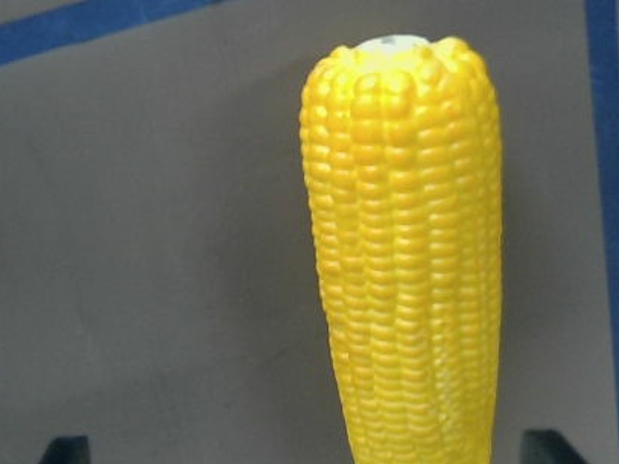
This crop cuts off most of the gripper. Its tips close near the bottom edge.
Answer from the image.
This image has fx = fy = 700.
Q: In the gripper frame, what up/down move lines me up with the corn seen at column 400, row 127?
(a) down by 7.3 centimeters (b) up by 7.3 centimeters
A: b
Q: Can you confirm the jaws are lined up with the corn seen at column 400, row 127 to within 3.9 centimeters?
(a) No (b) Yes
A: a
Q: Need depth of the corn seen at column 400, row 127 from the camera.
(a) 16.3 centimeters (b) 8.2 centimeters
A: a
